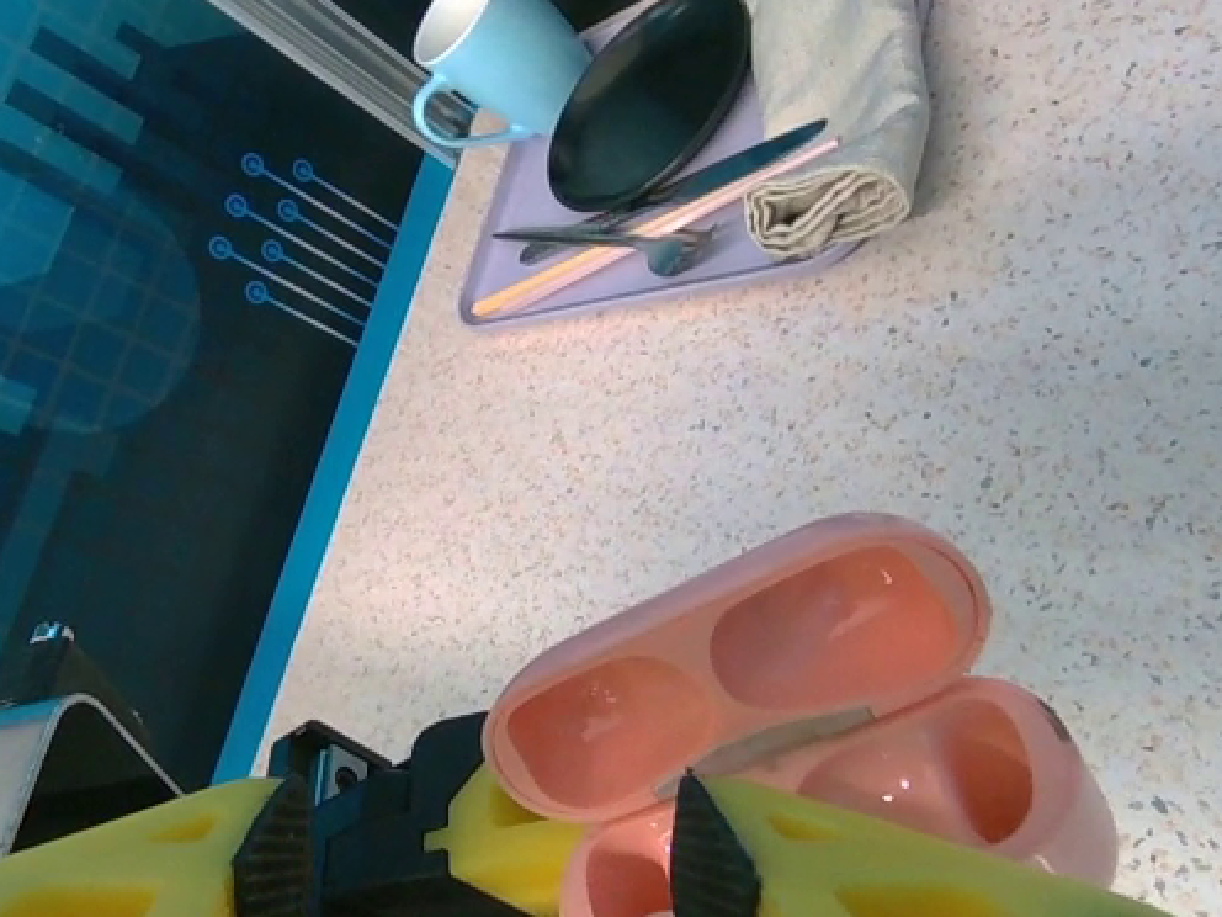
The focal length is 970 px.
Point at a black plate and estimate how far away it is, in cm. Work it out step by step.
Position in the image: (654, 94)
Endpoints: (555, 195), (743, 7)
Size in the image = sqrt((743 - 555)^2 + (195 - 7)^2) = 266 px
Real size ≈ 14.8 cm
Distance = focal length * real size / size in the image = 970 * 14.8 / 266 = 54.0 cm
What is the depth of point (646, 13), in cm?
60.1
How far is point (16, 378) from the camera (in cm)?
64.9
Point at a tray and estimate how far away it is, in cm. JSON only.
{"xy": [523, 200], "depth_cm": 65.4}
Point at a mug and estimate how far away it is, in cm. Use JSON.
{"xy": [496, 45], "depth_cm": 59.8}
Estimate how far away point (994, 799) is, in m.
0.100
